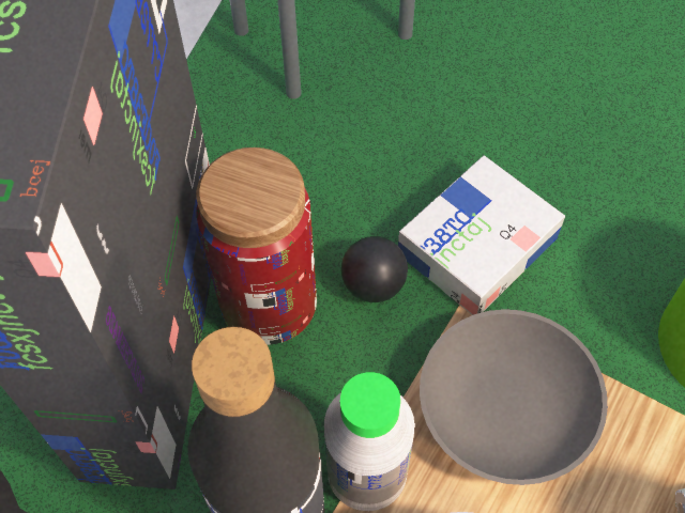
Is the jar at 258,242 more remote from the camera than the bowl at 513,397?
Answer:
no
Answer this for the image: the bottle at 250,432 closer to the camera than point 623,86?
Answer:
yes
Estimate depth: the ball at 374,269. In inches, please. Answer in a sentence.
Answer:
Its depth is about 24.0 inches.
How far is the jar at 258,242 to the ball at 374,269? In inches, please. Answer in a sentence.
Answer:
That's roughly 4.5 inches.
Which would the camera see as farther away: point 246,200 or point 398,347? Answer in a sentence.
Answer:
My answer is point 398,347.
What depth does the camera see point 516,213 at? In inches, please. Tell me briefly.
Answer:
Depth: 25.2 inches.
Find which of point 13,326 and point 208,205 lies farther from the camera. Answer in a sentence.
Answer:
Point 208,205 is further away.
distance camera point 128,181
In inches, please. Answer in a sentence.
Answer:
Its depth is about 17.1 inches.
